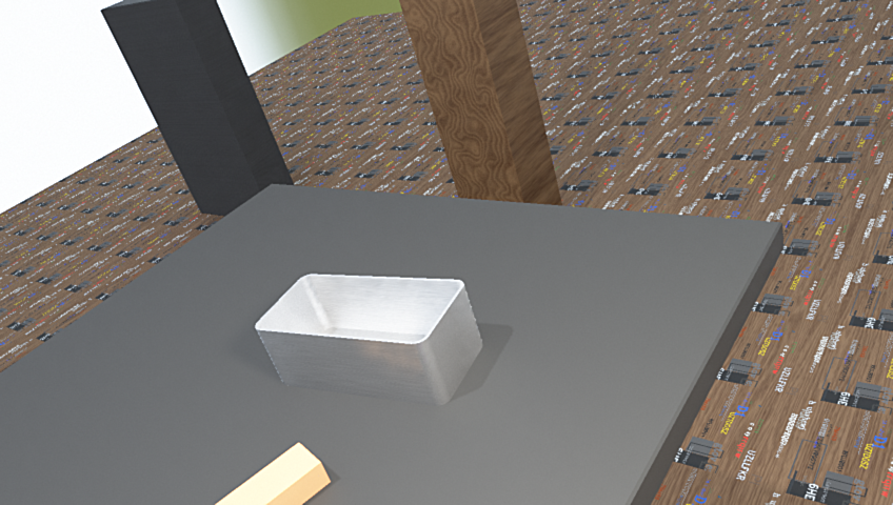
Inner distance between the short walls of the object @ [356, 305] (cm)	16.5 centimetres
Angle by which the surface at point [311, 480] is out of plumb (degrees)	0 deg
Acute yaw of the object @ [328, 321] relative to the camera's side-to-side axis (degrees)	26 deg
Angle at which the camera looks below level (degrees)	29 deg
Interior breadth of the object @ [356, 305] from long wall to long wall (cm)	7.6 centimetres
